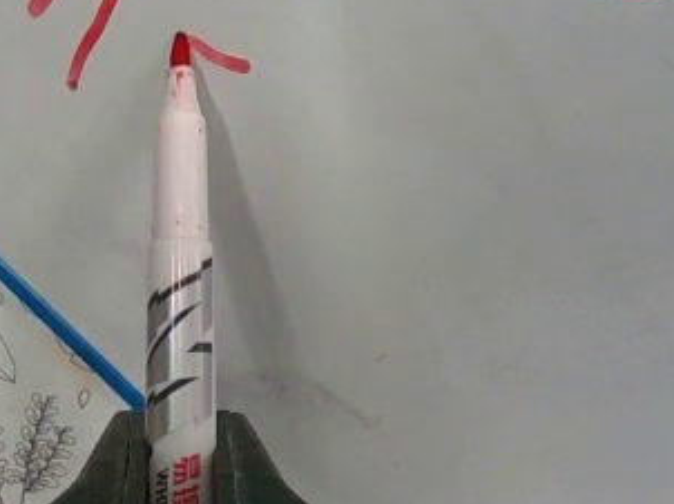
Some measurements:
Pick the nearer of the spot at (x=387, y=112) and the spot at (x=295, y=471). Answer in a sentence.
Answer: Pretty sure it's the spot at (x=387, y=112).
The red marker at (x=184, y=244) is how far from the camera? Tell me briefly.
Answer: Somewhere near 0.127 m.
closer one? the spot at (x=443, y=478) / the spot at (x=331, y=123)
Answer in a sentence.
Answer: The spot at (x=331, y=123) is the nearer one.
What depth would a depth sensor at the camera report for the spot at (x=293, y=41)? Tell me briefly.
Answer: Looks like 0.132 m.
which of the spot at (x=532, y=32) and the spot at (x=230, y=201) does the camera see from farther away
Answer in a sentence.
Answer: It's the spot at (x=230, y=201).
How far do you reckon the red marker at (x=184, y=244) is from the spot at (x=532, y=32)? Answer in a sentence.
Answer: It comes to 0.054 m.
